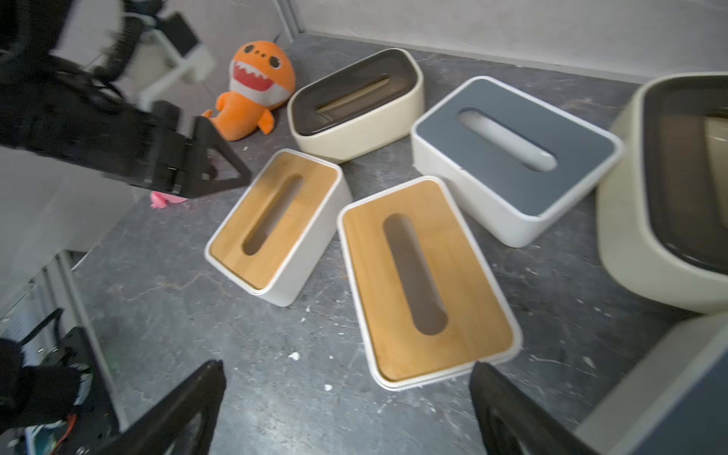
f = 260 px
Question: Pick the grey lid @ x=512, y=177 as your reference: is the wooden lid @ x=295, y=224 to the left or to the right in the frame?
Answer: left

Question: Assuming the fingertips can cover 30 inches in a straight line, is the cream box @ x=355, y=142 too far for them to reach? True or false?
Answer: false

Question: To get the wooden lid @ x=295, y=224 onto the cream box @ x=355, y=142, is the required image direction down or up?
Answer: up

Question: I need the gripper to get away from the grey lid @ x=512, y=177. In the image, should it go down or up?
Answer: down

